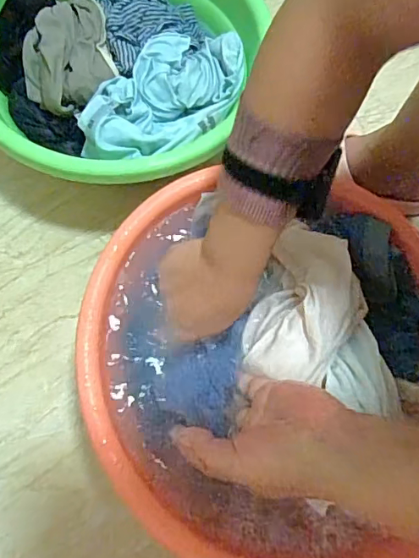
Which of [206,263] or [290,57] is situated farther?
[206,263]

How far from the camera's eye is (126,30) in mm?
535

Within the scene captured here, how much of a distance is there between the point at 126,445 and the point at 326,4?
0.367m

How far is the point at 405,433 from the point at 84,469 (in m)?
0.312

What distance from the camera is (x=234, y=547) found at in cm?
41.9

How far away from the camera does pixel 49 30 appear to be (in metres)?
0.507

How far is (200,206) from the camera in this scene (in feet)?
1.627

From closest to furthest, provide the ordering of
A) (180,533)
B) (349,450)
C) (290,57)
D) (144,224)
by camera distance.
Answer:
1. (290,57)
2. (349,450)
3. (180,533)
4. (144,224)

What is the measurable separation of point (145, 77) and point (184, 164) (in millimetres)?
129

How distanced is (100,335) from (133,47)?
33.1cm

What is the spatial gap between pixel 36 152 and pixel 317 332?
31.1cm

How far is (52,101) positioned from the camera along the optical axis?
524 mm

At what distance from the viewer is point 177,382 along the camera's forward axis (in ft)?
1.500

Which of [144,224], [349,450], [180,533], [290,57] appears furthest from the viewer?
[144,224]

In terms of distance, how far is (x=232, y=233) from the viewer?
41.5 centimetres

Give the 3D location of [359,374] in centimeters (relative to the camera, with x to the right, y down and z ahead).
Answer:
(12.1, 7.0, 44.4)

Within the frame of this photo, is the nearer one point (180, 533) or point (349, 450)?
point (349, 450)

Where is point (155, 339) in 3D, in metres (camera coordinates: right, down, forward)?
(-0.051, 0.047, 0.461)

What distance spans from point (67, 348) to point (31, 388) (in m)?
0.052

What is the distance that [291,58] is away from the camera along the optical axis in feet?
1.030

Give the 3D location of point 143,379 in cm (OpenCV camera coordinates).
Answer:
(-6.0, 7.9, 45.2)

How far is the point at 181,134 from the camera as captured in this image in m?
0.531
